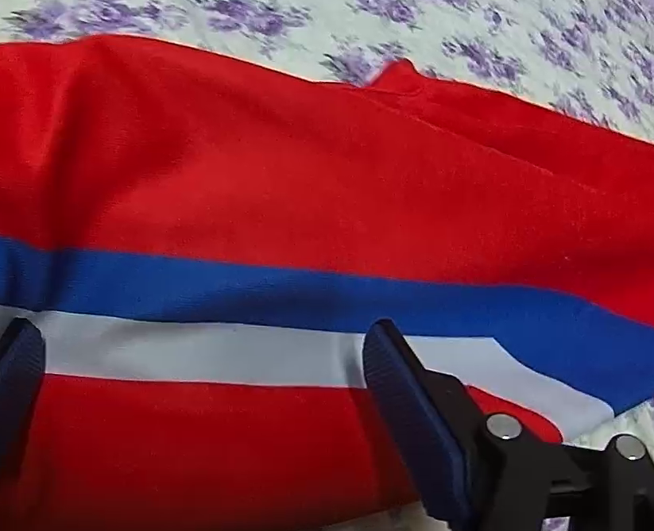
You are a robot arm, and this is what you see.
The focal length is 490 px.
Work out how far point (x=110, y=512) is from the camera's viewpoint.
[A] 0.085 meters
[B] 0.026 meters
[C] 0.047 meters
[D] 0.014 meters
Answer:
A
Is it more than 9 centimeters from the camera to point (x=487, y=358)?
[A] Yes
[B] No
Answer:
A
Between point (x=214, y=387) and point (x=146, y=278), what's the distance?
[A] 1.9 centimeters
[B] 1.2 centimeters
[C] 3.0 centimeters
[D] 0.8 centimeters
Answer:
C
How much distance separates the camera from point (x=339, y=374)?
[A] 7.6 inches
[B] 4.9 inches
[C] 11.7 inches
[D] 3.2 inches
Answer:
B
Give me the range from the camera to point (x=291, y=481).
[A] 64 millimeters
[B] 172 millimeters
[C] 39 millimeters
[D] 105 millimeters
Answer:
D
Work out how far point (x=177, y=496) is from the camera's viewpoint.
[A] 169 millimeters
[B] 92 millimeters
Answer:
B
